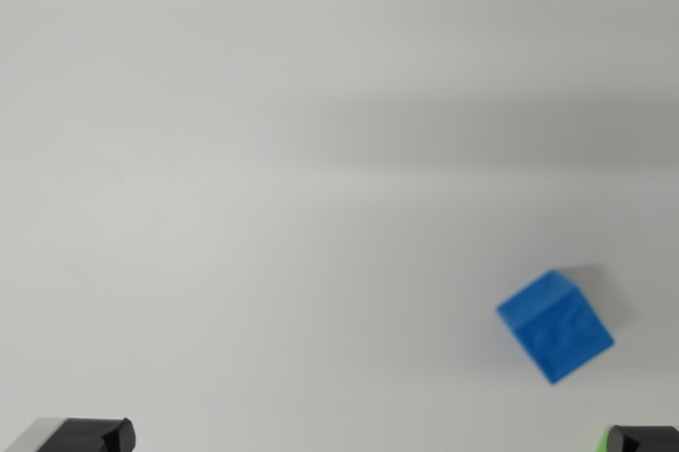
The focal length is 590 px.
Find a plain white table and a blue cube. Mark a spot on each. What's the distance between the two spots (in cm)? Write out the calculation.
Plain white table: pixel (292, 210), depth ≈ 44.5 cm
Blue cube: pixel (555, 325), depth ≈ 42.0 cm
Offset across the image ≈ 20.8 cm
Depth offset = 44.5 − 42.0 = 2.5 cm
Total distance = √(offset across the image² + depth offset²) = √(20.8² + 2.5²) = 20.9 cm
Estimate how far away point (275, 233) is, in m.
0.449
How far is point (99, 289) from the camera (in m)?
0.455
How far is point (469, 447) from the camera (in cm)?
49.2
